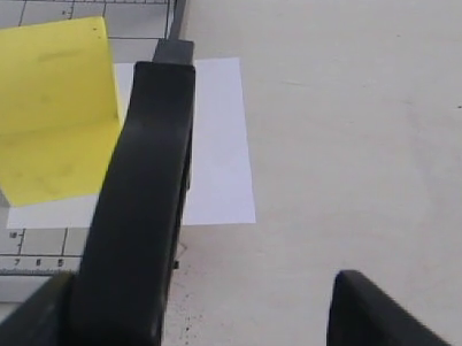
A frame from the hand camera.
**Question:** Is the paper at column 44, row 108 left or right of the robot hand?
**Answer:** left

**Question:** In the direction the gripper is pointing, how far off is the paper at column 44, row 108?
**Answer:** 130 mm

